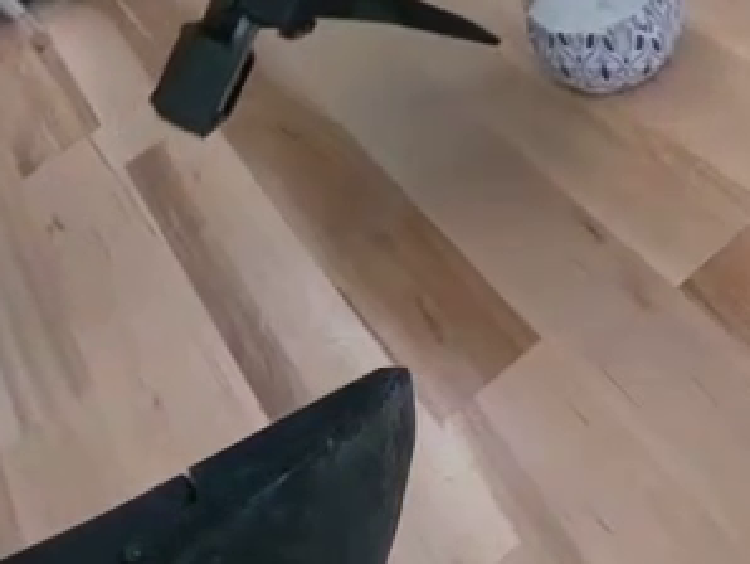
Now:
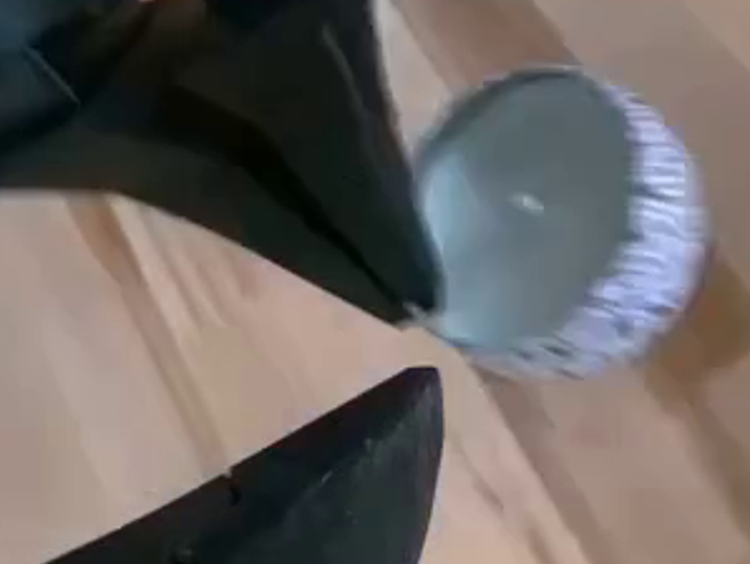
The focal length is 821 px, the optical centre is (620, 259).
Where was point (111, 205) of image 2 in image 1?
out of view
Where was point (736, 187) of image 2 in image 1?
[506, 234]
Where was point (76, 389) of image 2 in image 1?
out of view
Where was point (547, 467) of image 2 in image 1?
hidden
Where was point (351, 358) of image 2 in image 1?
[158, 431]
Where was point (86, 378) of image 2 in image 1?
out of view
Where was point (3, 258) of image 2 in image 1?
out of view
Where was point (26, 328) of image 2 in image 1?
out of view
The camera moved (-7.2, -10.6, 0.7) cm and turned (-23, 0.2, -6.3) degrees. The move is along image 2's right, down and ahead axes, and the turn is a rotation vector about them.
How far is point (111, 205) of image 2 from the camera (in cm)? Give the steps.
Match in image 1: out of view, so can't triangulate
Depth ≈ 30.6 cm
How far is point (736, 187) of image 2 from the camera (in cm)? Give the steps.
Match in image 1: (506, 234)
Lens distortion: small
Corrected for the turn = (506, 234) rotated by (23, -0.2, 6.3) degrees = (514, -133)
Disparity in y = -133 - 187 = -320 px
Pixels from centre = -133 - 259 = -392 px
Depth = (focal length · move down - pixels from centre · move ahead) / disparity = (821 · (-10.6) - (-392) · 0.7) / (-320) = (-8702.6 - (-274.4)) / (-320) = -8428.2 / (-320) = 26.3 cm
